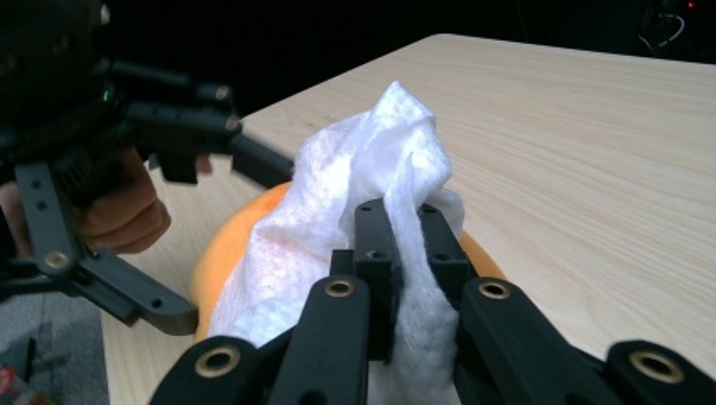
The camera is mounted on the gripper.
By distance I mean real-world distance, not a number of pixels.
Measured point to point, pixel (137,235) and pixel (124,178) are 34 mm apart.
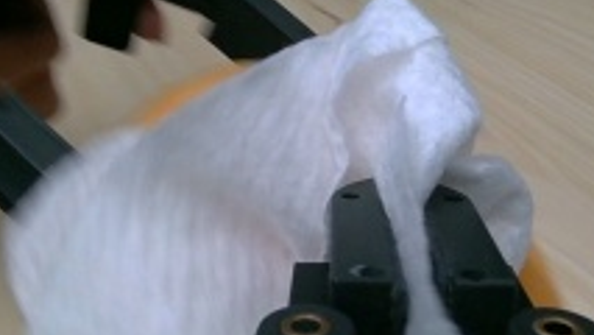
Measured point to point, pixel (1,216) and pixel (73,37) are 169 mm apart.
